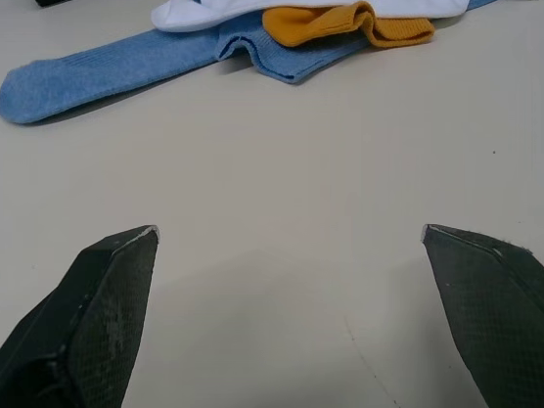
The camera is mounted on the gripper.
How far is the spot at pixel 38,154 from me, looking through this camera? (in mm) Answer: roughly 201 mm
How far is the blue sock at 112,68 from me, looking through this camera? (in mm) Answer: roughly 245 mm
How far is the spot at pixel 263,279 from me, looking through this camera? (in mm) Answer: roughly 127 mm
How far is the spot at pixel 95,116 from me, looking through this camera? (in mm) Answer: roughly 219 mm
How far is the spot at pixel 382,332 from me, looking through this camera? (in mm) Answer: roughly 110 mm
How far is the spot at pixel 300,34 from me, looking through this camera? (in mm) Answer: roughly 214 mm
